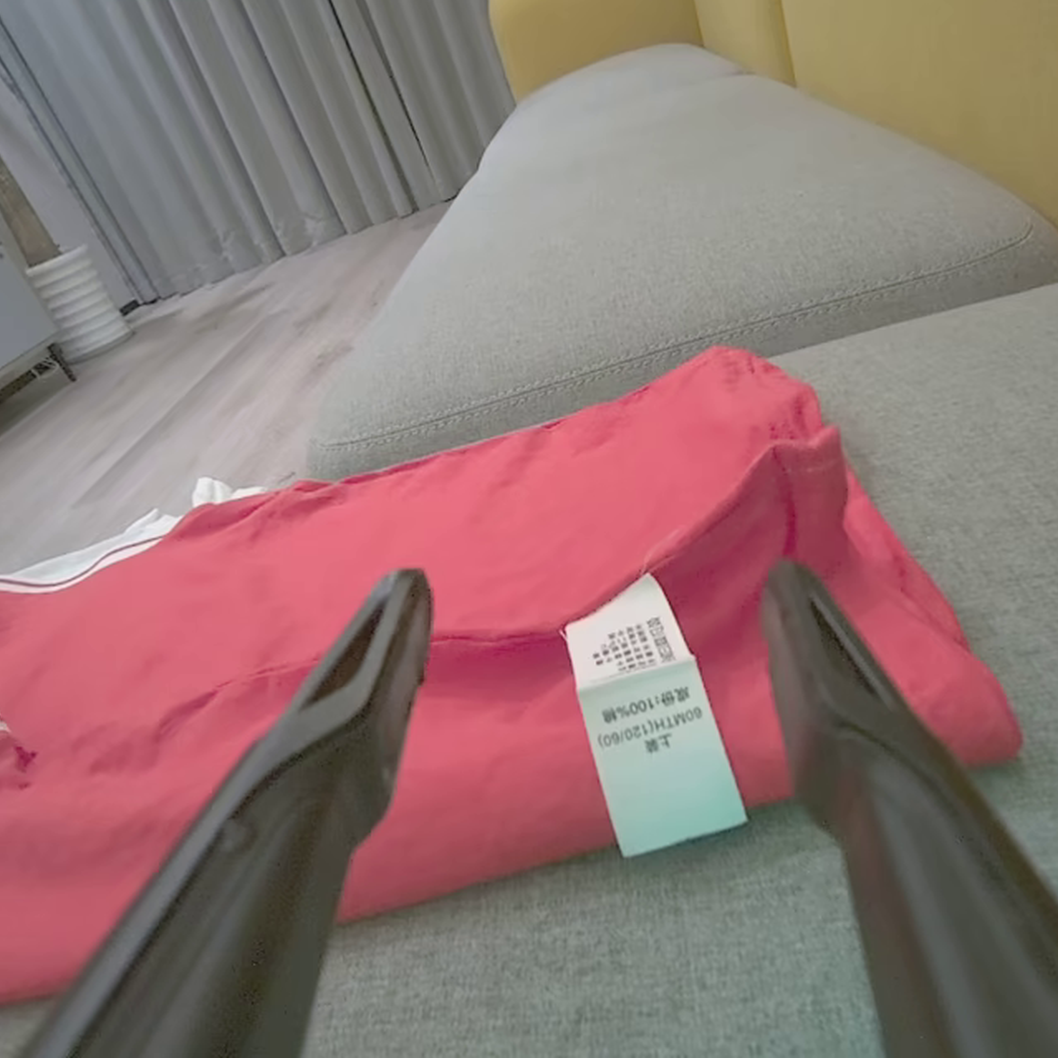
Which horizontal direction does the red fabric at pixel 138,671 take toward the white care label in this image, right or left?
right

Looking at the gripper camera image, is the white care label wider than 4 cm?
no

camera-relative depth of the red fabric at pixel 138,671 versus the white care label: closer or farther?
farther

